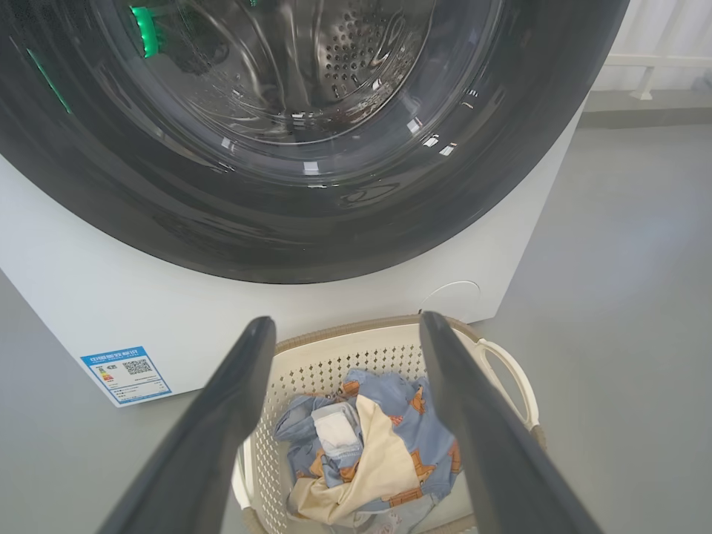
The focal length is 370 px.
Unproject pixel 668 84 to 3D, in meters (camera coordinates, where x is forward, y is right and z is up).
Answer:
(1.322, 1.182, 0.689)

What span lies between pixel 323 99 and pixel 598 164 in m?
1.100

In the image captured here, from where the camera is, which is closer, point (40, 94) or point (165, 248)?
point (40, 94)

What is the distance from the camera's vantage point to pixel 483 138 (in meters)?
0.327

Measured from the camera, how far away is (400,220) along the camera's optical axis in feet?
1.173

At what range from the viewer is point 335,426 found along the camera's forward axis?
39.9cm

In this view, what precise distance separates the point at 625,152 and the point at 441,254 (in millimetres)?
1126

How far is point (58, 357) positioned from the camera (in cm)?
54.7

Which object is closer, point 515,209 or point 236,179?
point 236,179

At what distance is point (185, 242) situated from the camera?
0.306 metres

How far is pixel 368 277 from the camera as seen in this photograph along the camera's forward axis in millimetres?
451

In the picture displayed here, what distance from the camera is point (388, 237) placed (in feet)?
1.193

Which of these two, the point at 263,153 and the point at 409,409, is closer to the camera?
the point at 263,153

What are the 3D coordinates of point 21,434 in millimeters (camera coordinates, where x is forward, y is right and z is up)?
(462, -433, -218)

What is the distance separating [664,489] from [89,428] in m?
0.730

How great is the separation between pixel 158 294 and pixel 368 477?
27.6cm

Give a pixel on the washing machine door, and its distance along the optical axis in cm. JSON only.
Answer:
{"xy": [254, 237], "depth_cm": 32.5}

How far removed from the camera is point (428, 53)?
33.7 centimetres
